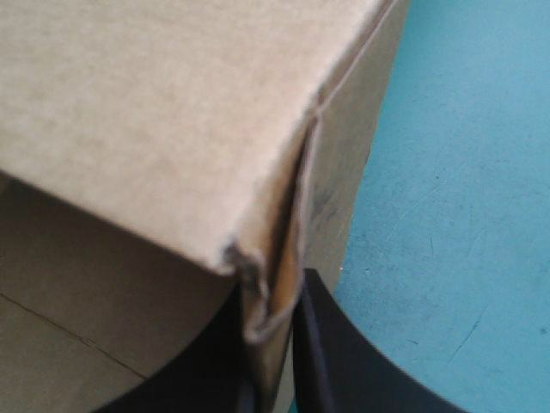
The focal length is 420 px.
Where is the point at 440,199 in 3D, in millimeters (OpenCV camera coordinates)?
(119, 9, 306)

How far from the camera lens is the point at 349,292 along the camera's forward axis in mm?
271

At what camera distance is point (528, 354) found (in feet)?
0.80

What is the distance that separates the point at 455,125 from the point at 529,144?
0.179ft

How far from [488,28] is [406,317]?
297 millimetres

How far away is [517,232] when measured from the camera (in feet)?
0.94

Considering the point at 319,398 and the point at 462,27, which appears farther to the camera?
the point at 462,27

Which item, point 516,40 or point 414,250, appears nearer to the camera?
point 414,250

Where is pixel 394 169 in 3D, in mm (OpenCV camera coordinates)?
(92, -13, 323)

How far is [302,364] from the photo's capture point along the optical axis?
3.45 inches

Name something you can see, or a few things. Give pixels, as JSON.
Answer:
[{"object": "doubled board", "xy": [154, 112]}]

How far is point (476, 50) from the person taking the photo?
1.278ft

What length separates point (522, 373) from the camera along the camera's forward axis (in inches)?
9.42

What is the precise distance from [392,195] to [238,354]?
0.828 ft

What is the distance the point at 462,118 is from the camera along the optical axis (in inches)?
13.64

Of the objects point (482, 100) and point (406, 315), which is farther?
point (482, 100)

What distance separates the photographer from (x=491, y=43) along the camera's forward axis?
1.289 ft

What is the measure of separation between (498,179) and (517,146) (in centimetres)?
3.7
